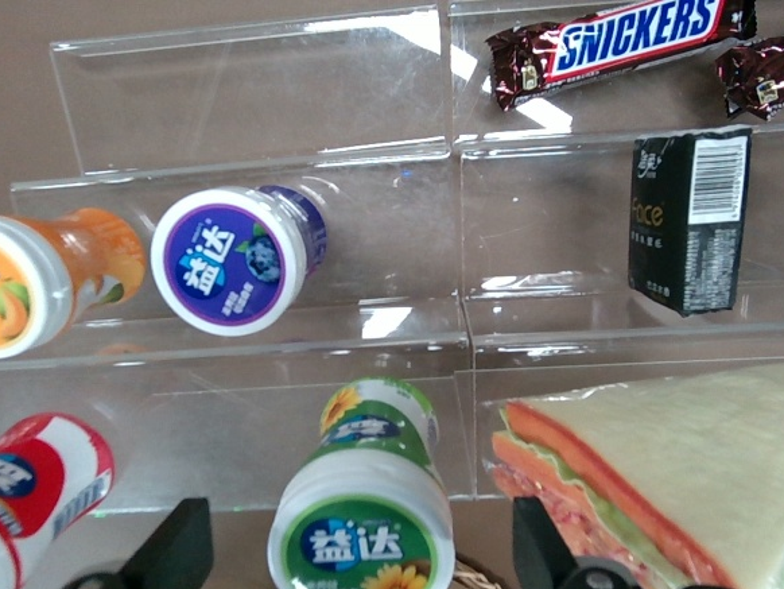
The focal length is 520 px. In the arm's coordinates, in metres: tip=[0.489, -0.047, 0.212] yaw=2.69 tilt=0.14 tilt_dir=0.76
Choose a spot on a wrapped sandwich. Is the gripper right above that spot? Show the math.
Wrapped sandwich: pixel (676, 472)
Spot straight below the gripper: (366, 502)
Gap right in the picture ≈ 0.094 m
Gap up in the picture ≈ 0.006 m
Picture right, in the arm's axes = (cos(yaw), sin(yaw)) = (cos(2.69), sin(2.69)) = (-0.900, 0.436)
Picture up, in the arm's axes = (-sin(yaw), cos(yaw)) = (-0.436, -0.900)
Move = gap right × picture right + gap up × picture up = 0.094 × (-0.900, 0.436) + 0.006 × (-0.436, -0.900) = (-0.087, 0.036) m
Target = tip + move = (0.489, -0.047) + (-0.087, 0.036) = (0.402, -0.011) m
Distance to move = √((-0.087)² + 0.036²) = 0.094 m
Lined up (within 0.02 m)? 0.094 ≥ 0.02, so no
